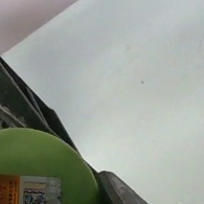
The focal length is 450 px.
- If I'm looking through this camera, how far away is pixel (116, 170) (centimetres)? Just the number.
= 57
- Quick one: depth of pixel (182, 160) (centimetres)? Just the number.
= 54
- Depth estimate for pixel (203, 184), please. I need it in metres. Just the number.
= 0.51
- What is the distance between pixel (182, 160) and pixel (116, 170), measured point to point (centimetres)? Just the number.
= 8
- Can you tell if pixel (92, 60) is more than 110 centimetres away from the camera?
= no
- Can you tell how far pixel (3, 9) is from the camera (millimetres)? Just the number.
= 798
